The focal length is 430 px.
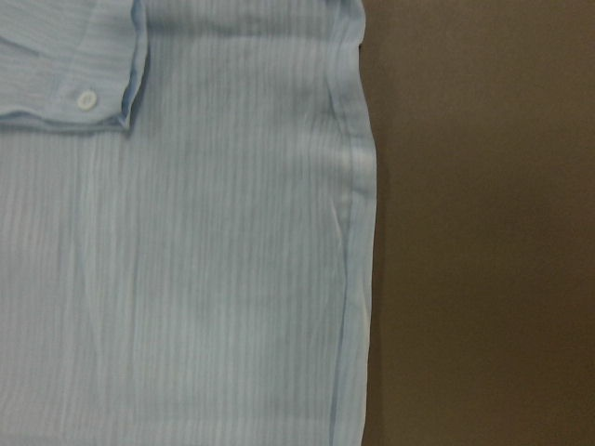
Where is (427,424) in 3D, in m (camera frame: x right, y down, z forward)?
(0.066, 0.104, 0.221)

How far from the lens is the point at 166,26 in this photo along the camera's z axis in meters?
0.24

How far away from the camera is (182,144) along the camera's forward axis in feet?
0.79

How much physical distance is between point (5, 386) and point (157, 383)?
0.09 meters

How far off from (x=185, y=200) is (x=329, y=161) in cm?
8.3

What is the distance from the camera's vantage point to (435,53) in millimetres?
228

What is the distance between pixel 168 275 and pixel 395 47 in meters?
0.18

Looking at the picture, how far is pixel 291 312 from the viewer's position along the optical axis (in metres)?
0.23

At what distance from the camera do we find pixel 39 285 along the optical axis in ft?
0.81

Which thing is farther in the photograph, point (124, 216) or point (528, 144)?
point (124, 216)

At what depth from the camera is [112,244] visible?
0.801 feet

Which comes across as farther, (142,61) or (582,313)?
(142,61)

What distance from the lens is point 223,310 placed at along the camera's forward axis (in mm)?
234

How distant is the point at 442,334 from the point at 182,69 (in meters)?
0.20

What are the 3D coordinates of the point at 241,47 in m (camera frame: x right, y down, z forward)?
(-0.032, -0.097, 0.240)

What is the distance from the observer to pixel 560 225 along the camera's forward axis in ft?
0.71

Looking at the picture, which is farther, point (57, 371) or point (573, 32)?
point (57, 371)

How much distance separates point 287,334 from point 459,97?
0.510 ft

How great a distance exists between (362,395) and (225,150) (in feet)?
0.49

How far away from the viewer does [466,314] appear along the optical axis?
0.22 metres

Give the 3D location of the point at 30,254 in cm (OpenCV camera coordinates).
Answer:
(-15.6, 1.9, 25.0)
